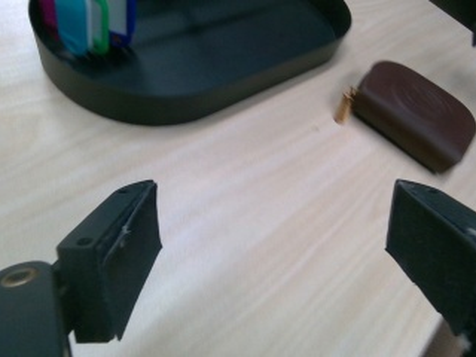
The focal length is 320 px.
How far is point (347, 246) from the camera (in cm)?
21.2
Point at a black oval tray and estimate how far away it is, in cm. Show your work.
Location: (214, 49)
Opposite edges: (42, 62), (322, 62)
Size in pixels = 322 - 42 = 280 px
Physical size ≈ 22.6 cm
Distance = focal length × physical size / size in pixels = 320 × 22.6 / 280 = 25.8 cm
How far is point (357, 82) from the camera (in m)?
0.32
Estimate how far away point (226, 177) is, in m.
0.21
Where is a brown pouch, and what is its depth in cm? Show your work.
Location: (400, 103)
Opposite edges: (365, 77), (465, 150)
Size in pixels = √((465 - 365)² + (150 - 77)²) = 124 px
Physical size ≈ 10.0 cm
Distance = focal length × physical size / size in pixels = 320 × 10.0 / 124 = 25.8 cm
